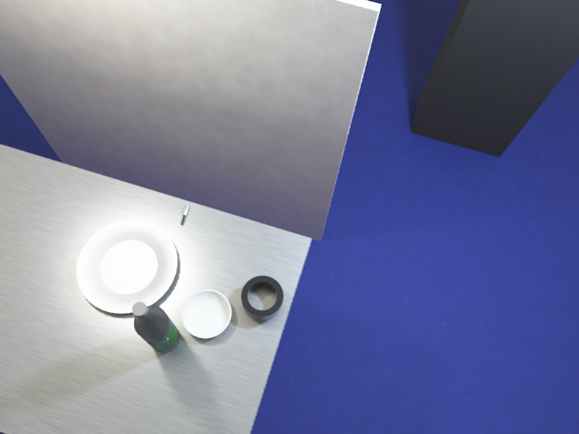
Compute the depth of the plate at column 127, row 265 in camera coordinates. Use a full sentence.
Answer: The camera is separated from the plate at column 127, row 265 by 1.41 metres.
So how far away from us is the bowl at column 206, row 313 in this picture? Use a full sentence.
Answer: The bowl at column 206, row 313 appears at a camera distance of 1.36 metres.
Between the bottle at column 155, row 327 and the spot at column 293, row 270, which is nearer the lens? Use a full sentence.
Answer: Between the spot at column 293, row 270 and the bottle at column 155, row 327, the one closer to the camera is the bottle at column 155, row 327.
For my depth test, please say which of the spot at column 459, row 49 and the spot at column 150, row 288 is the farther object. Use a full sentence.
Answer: Of the spot at column 459, row 49 and the spot at column 150, row 288, the more distant from the viewpoint is the spot at column 459, row 49.
